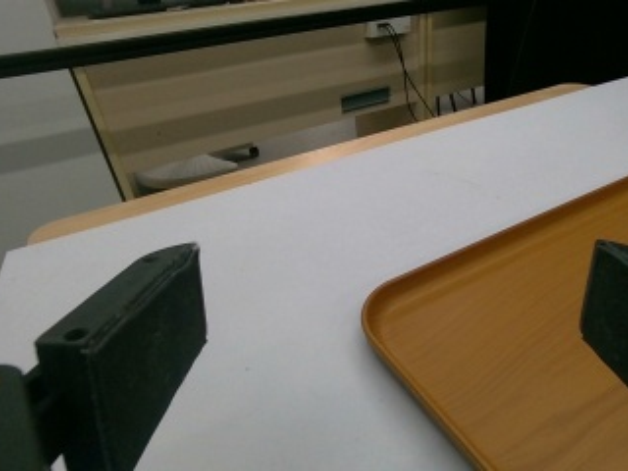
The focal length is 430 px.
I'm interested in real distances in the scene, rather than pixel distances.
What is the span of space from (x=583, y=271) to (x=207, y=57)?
1.279 metres

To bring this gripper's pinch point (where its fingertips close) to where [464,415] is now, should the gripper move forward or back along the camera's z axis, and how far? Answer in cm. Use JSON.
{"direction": "forward", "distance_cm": 6.1}

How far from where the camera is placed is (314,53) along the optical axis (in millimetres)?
1404

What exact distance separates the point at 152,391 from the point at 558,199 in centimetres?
33.1

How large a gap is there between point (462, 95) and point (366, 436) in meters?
1.752

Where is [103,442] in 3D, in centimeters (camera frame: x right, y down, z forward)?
(-3.0, 3.0, 6.4)

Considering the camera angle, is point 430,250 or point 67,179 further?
point 67,179

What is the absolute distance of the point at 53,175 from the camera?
48.29 inches

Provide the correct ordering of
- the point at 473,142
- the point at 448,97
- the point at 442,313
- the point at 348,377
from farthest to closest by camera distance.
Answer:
the point at 448,97, the point at 473,142, the point at 442,313, the point at 348,377

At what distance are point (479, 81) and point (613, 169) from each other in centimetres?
151.7

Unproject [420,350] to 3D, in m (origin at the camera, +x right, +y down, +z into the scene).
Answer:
(0.053, 0.057, 0.207)

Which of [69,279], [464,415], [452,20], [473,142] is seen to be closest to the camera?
[464,415]

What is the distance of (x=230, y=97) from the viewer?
137.0 cm

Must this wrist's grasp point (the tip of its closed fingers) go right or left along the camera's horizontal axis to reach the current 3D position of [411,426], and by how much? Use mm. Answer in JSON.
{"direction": "right", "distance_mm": 22}

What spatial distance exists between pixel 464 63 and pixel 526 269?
1.608 m

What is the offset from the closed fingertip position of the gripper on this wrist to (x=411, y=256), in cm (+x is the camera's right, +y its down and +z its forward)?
(4.6, 0.6, 16.8)

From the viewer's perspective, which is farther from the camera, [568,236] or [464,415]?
[568,236]

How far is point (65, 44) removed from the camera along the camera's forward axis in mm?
1111

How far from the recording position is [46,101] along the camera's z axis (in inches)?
45.49

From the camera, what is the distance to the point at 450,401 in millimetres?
180

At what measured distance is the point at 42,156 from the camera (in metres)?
1.198

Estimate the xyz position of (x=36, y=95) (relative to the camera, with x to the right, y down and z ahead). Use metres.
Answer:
(-0.707, -0.360, 1.144)

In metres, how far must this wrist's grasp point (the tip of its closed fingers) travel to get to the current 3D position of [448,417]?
0.090

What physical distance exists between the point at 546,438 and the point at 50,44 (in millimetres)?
1361

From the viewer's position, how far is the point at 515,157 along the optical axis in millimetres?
396

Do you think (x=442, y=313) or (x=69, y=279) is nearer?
(x=442, y=313)

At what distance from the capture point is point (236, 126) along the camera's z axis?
142.6cm
